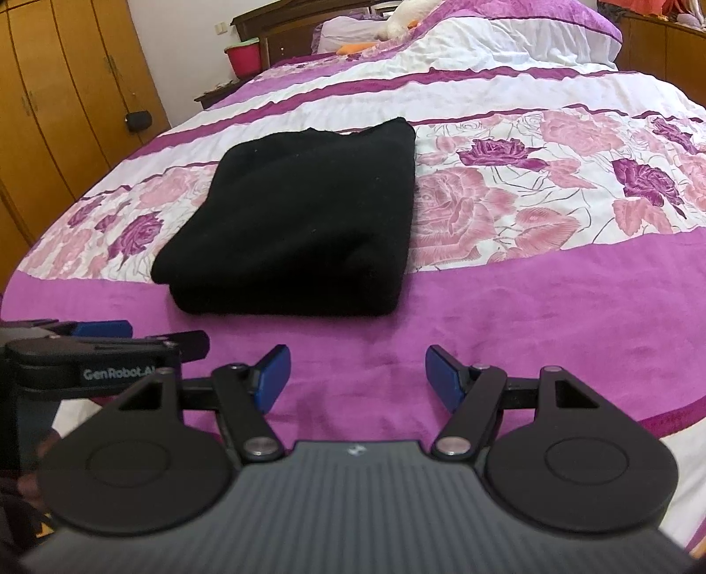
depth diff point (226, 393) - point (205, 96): -173.0 cm
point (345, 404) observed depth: 14.9 cm
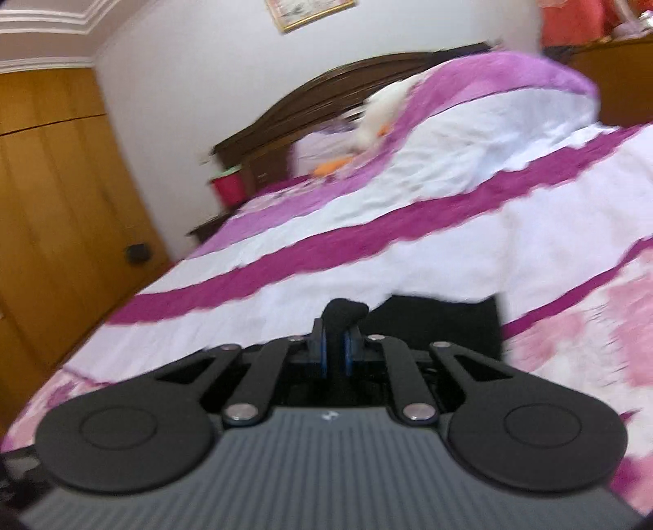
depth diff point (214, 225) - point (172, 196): -40.9 cm
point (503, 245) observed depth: 30.1 cm
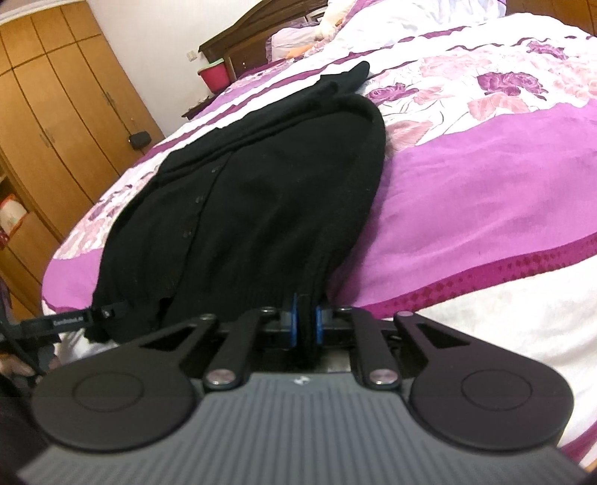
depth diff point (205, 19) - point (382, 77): 143.6 cm
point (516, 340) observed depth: 8.0 cm
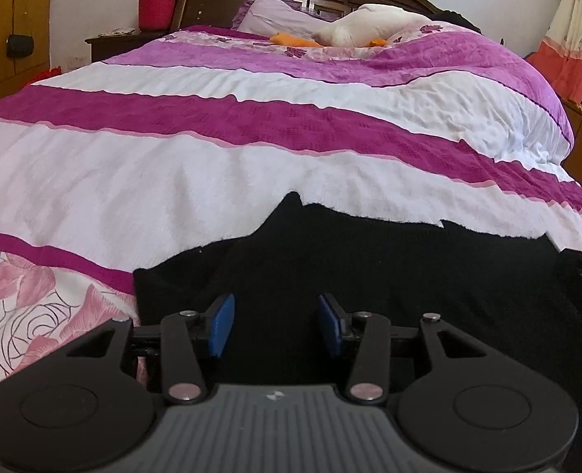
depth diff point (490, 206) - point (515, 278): 10.5 cm
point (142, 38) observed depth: 126.3 cm
